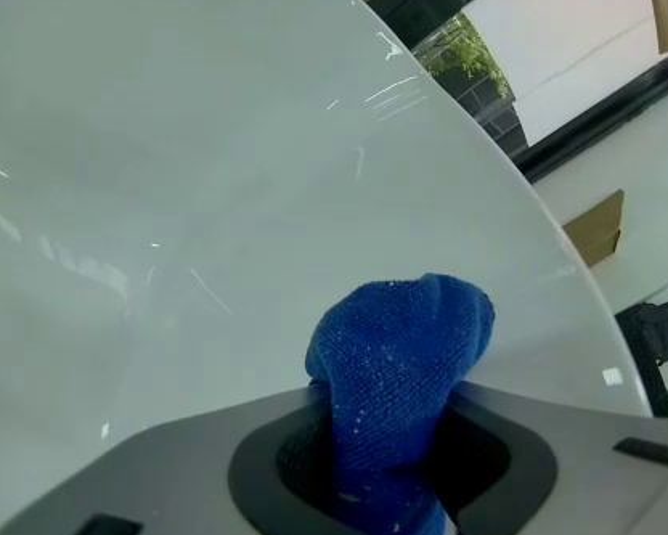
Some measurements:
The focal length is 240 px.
depth separation the blue cloth located at (397, 384) to the spot at pixel (480, 49): 41.0 cm
the spot at pixel (410, 412) distance from viewpoint: 7.2 cm
lens-to-spot at pixel (466, 397) distance: 7.1 cm
measured depth of the spot at pixel (525, 65): 47.4 cm
camera range to the spot at pixel (540, 171): 74.7 cm
